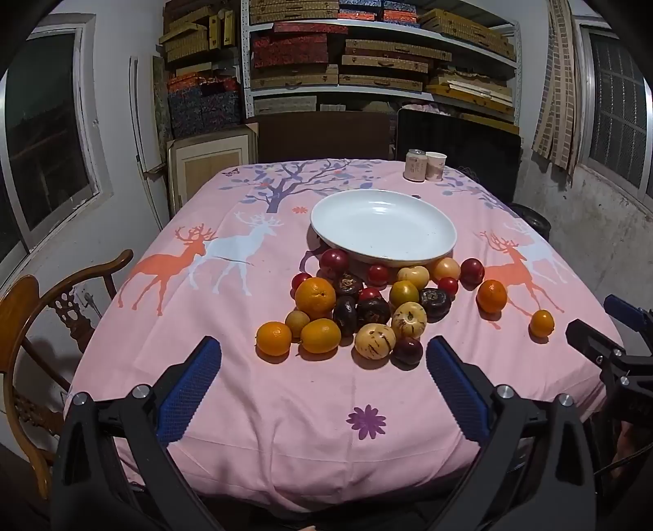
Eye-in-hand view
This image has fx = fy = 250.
### Is the point at <170, 177> further away from the camera than the empty white plate at <383, 228>? (Y/N)
Y

### I want to know how far the empty white plate at <383, 228> is from the point at <494, 210>.
approx. 0.4 m

### Q: distance between the point at <414, 97> and the point at <517, 194>?
approx. 1.1 m

### What's the camera depth reading for the point at <201, 112>?
approx. 1.3 m

### Estimate the camera's range to the point at <414, 97>.
approx. 1.2 m

### Can you estimate how far the point at <201, 112> is from the point at <169, 172>?
approx. 0.5 m

### Tell me how far into the scene the point at <169, 172> sits, measured from the camera.
approx. 1.4 m

### Work out how far the point at <256, 73> is from the camera's viewpoint.
approx. 1.1 m

